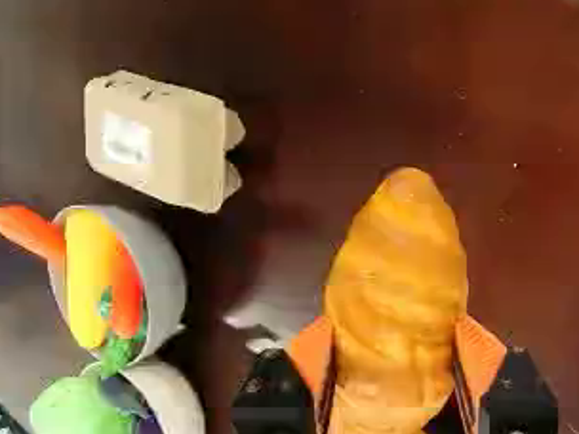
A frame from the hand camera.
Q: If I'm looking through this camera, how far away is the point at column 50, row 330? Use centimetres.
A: approximately 75.8 cm
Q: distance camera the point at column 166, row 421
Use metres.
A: approximately 0.485 m
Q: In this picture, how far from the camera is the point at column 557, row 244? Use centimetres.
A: approximately 26.2 cm
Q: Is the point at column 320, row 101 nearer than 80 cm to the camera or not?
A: yes
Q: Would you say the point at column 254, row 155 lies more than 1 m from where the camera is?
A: no
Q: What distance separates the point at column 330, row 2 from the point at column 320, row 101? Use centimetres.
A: approximately 7.1 cm
